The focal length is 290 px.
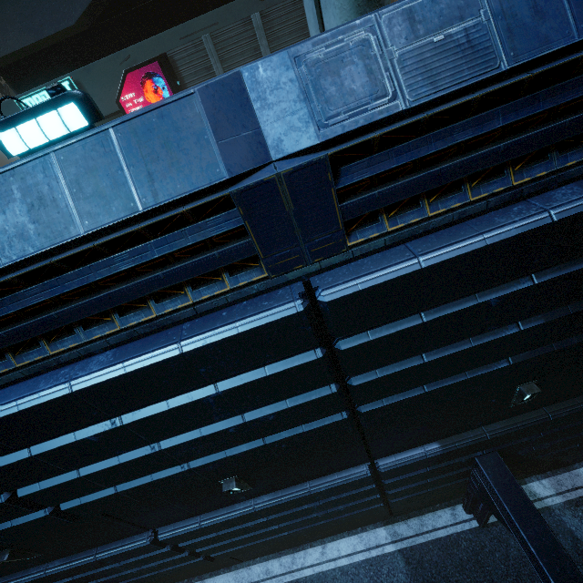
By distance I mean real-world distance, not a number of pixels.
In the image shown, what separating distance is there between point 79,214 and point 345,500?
9069mm

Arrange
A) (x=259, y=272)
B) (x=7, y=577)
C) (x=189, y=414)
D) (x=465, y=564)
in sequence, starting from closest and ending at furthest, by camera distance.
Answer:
1. (x=259, y=272)
2. (x=189, y=414)
3. (x=7, y=577)
4. (x=465, y=564)

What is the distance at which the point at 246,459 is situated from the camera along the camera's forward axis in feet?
18.2

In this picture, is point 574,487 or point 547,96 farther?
point 574,487

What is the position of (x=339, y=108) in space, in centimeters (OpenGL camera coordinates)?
(46, 175, -279)

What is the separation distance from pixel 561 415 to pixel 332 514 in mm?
6562

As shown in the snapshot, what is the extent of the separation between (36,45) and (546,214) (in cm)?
1567

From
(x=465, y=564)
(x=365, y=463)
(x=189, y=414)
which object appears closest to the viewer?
(x=189, y=414)

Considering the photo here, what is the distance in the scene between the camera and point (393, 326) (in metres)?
3.95

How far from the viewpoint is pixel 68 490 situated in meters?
5.13

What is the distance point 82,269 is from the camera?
10.5ft

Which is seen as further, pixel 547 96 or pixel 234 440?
pixel 234 440

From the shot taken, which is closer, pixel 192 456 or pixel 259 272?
pixel 259 272

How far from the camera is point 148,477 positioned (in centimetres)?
544

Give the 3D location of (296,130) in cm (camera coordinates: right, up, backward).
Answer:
(5, 160, -290)

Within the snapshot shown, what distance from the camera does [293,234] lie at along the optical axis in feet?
10.8

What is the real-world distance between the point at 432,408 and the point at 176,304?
5.41 metres

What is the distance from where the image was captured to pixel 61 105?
3.54 meters

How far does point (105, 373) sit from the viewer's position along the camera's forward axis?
359 centimetres

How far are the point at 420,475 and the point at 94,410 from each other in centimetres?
799

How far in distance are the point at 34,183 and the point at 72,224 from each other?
573 millimetres

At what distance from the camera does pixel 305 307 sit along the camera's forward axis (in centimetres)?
344

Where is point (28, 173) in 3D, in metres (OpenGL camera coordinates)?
(-2.69, 1.21, -2.98)
